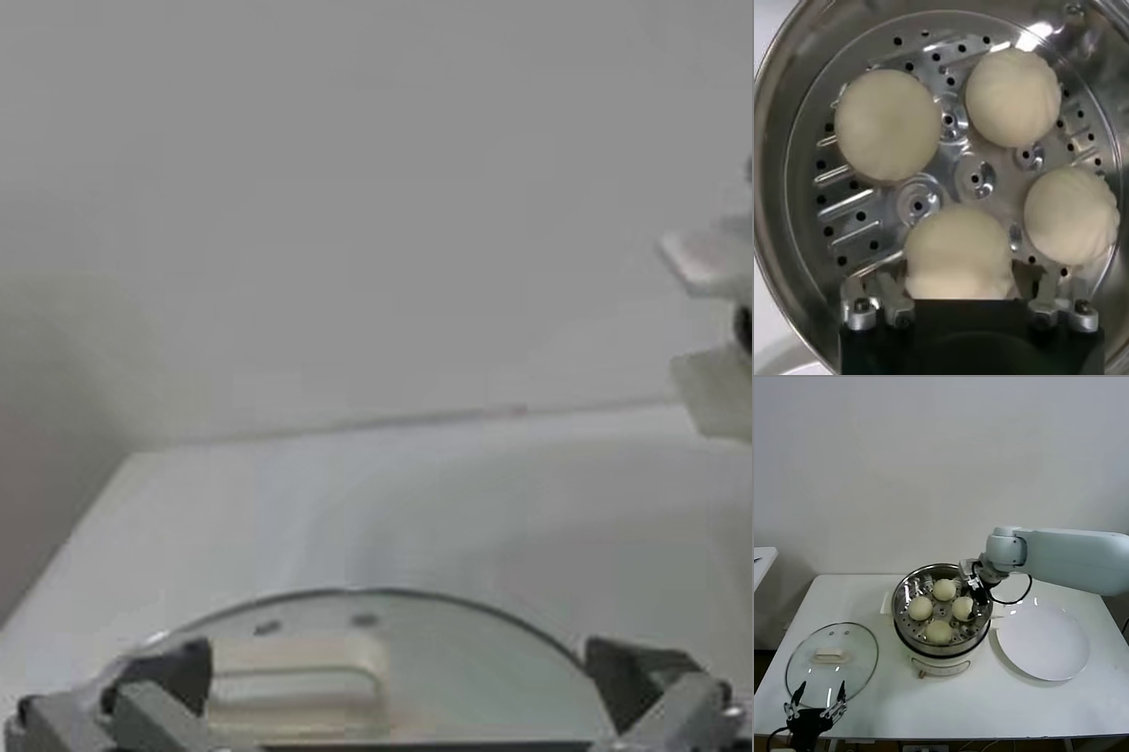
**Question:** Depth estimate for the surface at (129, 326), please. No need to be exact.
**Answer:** 75 cm

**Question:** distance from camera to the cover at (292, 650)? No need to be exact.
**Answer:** 38 cm

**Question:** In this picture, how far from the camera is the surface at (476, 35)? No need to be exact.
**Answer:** 67 cm

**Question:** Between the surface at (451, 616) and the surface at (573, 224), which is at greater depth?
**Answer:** The surface at (573, 224)

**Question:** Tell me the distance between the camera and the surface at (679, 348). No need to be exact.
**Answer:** 73 cm

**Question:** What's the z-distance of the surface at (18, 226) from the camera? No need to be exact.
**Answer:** 73 cm

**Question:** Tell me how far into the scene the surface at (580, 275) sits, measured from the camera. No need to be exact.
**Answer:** 71 cm

